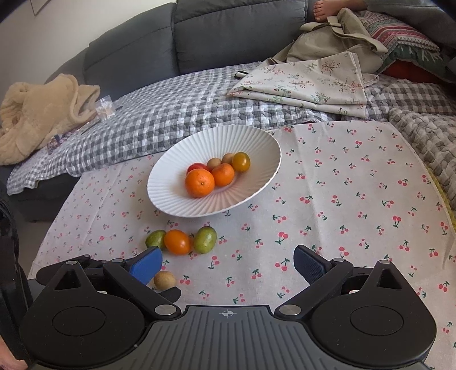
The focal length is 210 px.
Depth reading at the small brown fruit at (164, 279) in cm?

22.7 cm.

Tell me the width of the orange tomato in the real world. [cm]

3.6 cm.

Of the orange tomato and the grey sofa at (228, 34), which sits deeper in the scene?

The grey sofa.

